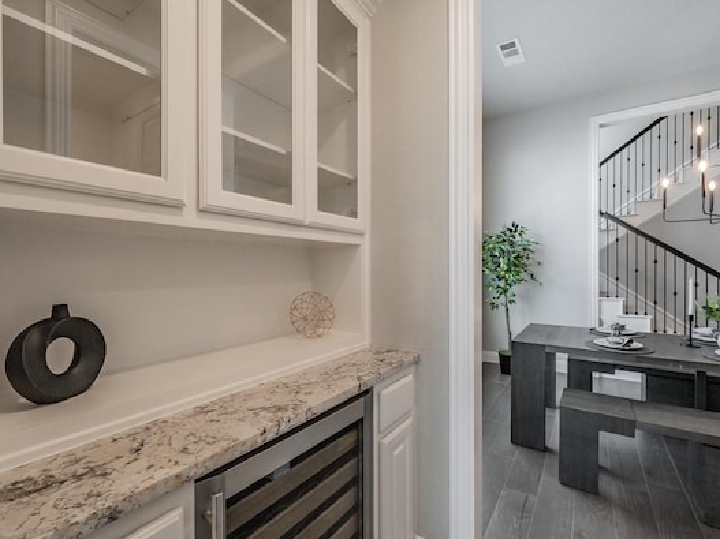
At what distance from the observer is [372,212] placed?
161 cm

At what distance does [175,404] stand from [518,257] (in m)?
3.79

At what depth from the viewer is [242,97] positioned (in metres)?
1.14

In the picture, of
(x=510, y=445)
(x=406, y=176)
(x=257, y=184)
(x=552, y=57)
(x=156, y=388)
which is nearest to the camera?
(x=156, y=388)

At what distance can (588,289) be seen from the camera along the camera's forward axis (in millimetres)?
3652

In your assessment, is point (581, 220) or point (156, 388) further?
point (581, 220)

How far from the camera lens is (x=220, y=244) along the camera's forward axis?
1410 millimetres

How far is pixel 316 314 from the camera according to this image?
162cm

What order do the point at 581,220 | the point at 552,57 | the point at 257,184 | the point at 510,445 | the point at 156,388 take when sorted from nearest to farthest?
the point at 156,388 < the point at 257,184 < the point at 510,445 < the point at 552,57 < the point at 581,220

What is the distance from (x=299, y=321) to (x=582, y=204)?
3582mm

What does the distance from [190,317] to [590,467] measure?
221cm

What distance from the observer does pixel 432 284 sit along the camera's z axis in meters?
1.44

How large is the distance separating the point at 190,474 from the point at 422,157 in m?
1.32

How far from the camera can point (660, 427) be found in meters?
1.68

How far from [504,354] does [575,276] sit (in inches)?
46.1

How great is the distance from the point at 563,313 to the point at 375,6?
11.8 ft

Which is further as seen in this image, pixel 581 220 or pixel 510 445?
pixel 581 220

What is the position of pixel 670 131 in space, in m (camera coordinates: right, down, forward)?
(4.59, -2.03, 4.96)

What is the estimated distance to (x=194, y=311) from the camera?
1306 millimetres

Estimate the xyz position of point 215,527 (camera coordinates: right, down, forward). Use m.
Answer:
(-0.30, 0.53, 0.72)

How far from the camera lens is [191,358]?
1.25m

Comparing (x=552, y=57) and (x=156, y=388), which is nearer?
(x=156, y=388)

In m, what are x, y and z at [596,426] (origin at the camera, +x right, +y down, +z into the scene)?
(1.33, 0.88, 1.87)
